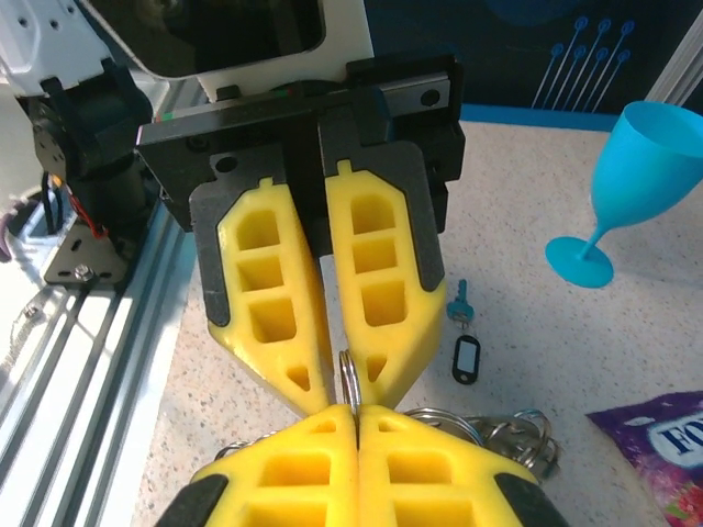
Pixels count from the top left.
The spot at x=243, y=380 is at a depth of 0.34 meters.
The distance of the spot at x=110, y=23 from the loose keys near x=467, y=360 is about 0.35 meters.
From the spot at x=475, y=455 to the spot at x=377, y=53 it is 0.68 meters.
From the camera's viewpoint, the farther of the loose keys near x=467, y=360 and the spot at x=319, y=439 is the loose keys near x=467, y=360.
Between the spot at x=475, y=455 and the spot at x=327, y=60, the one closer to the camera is the spot at x=475, y=455.
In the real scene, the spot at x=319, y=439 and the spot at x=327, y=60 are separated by 0.11 meters, point to point.
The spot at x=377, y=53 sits 0.65 meters from the camera.
